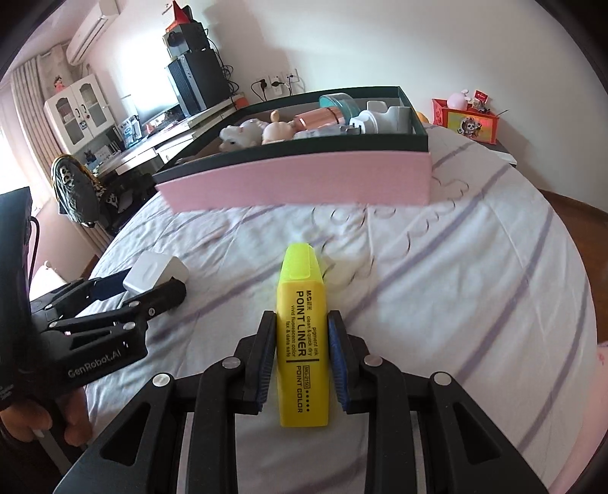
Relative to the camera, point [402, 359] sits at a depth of 10 cm.
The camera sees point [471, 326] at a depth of 9 cm.
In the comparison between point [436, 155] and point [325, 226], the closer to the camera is point [325, 226].
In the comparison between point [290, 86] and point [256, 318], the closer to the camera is point [256, 318].
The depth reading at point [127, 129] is 147 cm.
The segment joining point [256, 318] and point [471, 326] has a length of 12 cm.
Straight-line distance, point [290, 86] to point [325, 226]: 129 cm.
